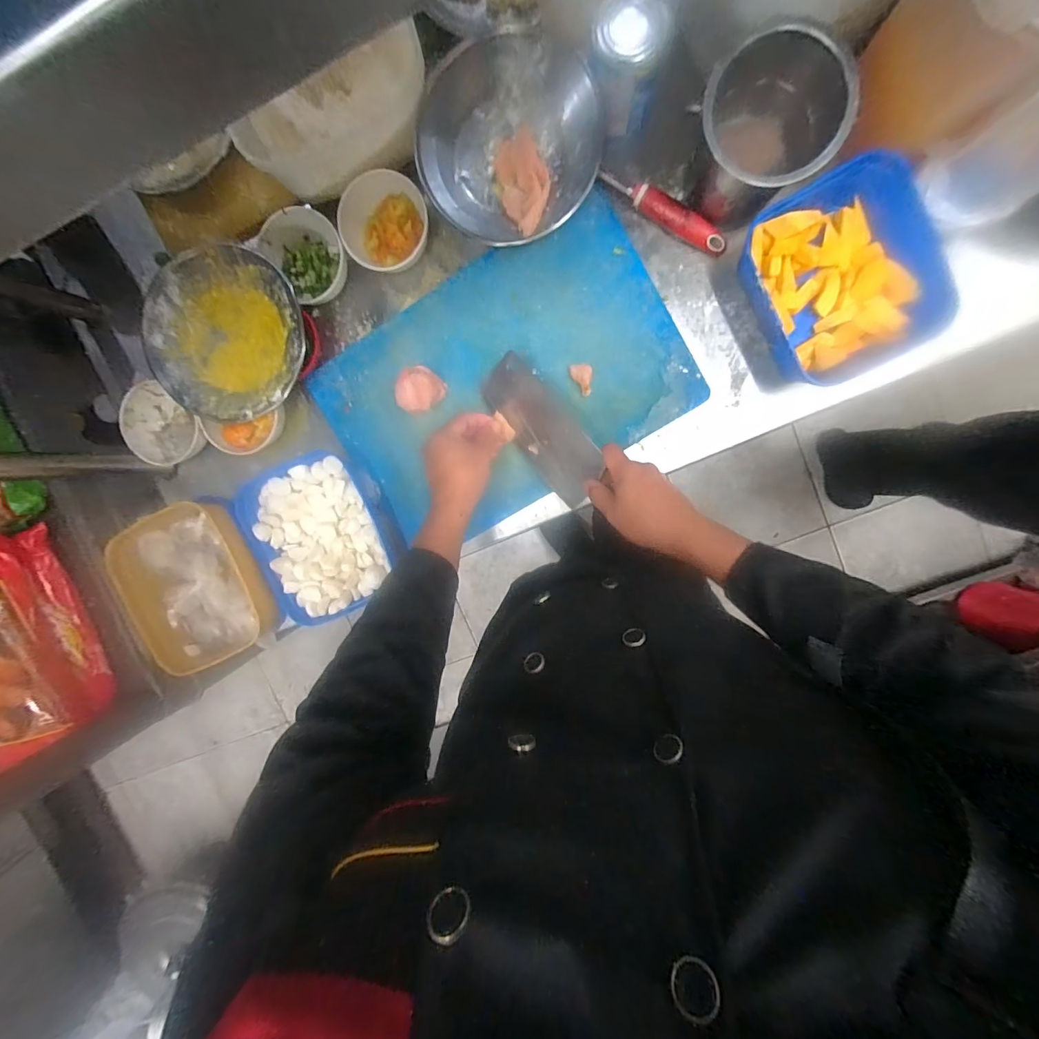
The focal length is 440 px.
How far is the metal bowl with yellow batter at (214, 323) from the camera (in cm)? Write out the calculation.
Endpoints: (223, 244), (223, 423)
Physical size ≈ 22.5 cm
Apparent size = 423 - 244 = 179 px
Depth = focal length * physical size / apparent size = 440 * 22.5 / 179 = 55.3 cm
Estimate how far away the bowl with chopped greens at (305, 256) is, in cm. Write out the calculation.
Endpoints: (273, 214), (340, 292)
Physical size ≈ 13.2 cm
Apparent size = sqrt((340 - 273)^2 + (292 - 214)^2) = 103 px
Depth = focal length * physical size / apparent size = 440 * 13.2 / 103 = 56.4 cm
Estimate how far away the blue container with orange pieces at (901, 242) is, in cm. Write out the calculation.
Endpoints: (753, 315), (937, 231)
Physical size ≈ 23.1 cm
Apparent size = sqrt((937 - 753)^2 + (315 - 231)^2) = 202 px
Depth = focal length * physical size / apparent size = 440 * 23.1 / 202 = 50.3 cm
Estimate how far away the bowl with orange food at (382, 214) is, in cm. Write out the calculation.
Endpoints: (381, 169), (381, 272)
Physical size ≈ 12.9 cm
Apparent size = 272 - 169 = 103 px
Depth = focal length * physical size / apparent size = 440 * 12.9 / 103 = 55.1 cm
